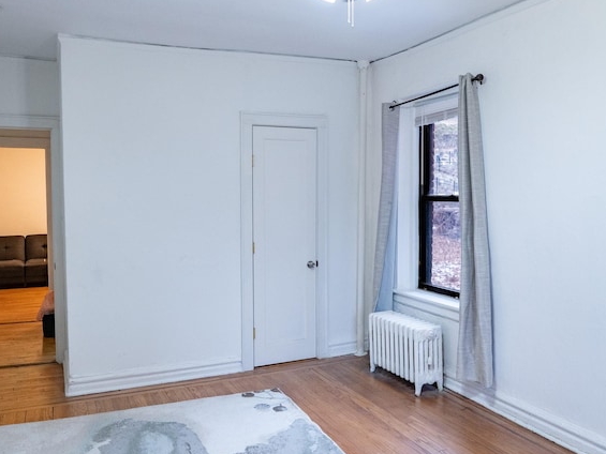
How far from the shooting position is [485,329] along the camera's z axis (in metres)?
3.42

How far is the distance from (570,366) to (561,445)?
0.45 m

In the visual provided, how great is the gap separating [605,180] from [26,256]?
8352 millimetres

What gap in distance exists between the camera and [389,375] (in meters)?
4.21

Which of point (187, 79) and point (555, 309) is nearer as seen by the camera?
point (555, 309)

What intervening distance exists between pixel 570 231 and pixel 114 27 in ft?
10.3

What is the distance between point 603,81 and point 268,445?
8.76 feet

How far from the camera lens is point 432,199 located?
13.9 ft

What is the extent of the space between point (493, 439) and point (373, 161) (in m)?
2.45

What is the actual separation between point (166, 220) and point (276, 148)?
1.08 metres

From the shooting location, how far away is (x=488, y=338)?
341cm

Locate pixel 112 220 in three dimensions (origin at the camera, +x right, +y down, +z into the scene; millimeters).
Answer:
(-1420, -52, 3859)

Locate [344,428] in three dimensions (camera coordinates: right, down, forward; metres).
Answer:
(0.26, 1.25, 3.26)

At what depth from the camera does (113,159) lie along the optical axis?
3.83 m

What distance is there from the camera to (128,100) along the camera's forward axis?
384 cm

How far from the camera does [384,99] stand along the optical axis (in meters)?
4.50

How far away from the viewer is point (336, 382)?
13.3 feet

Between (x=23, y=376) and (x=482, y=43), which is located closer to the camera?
(x=482, y=43)

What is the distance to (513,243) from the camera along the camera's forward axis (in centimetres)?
334

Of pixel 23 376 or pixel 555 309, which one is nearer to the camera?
pixel 555 309

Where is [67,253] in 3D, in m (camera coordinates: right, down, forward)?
(-1.70, 0.19, 3.72)
